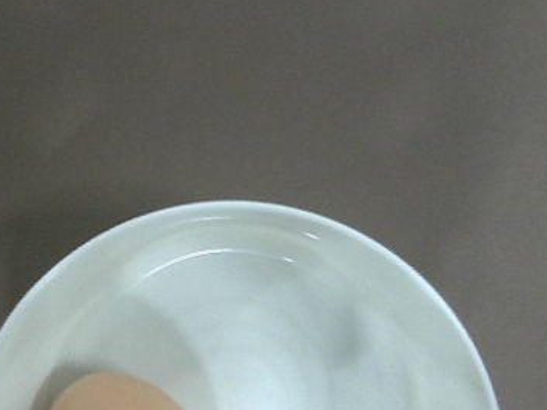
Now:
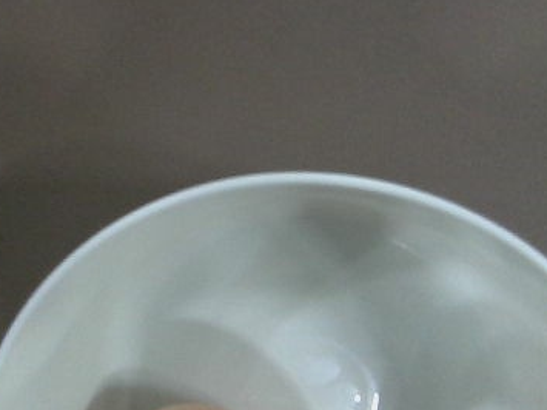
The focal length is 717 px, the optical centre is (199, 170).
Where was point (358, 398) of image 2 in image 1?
[248, 379]
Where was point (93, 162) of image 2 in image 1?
[6, 195]
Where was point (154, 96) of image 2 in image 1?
[55, 134]
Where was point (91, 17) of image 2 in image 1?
out of view
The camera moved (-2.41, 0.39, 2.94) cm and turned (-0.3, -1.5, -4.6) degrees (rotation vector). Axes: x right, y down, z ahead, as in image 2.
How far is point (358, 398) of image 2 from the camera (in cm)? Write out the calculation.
Same point in image 1: (248, 379)
Lens distortion: small
With the camera's turn undone = (248, 379) rotated by (0.3, 1.5, 4.6) degrees = (250, 379)
Shift in x = 250 − 358 = -108 px
Pixels from centre = 250 − 199 = 51 px
Depth = (focal length × move right − pixels from centre × move ahead) / shift = (717 × (-2.41) − 51 × 2.94) / (-108) = (-1727.97 − 149.94) / (-108) = -1877.91 / (-108) = 17.4 cm
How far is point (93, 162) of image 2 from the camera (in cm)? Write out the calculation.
Same point in image 1: (6, 195)
Lens distortion: small
With the camera's turn undone = (6, 195) rotated by (0.3, 1.5, 4.6) degrees = (25, 176)
Shift in x = 25 − 93 = -68 px
Pixels from centre = 25 − 199 = -174 px
Depth = (focal length × move right − pixels from centre × move ahead) / shift = (717 × (-2.41) − (-174) × 2.94) / (-68) = (-1727.97 − (-511.56)) / (-68) = -1216.41 / (-68) = 17.9 cm
